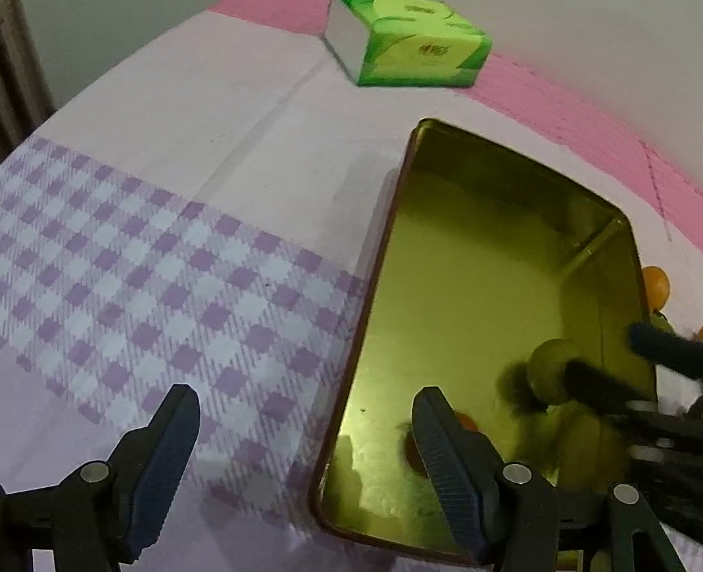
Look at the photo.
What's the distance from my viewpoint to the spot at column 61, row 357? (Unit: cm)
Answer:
16.5 cm
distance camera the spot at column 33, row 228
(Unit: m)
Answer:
0.194 m
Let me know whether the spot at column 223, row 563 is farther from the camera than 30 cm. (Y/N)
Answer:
N
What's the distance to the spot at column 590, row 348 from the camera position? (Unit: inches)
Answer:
9.4 in
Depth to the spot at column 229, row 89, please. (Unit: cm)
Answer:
28.7 cm
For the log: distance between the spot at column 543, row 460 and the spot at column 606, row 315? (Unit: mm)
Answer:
116 mm
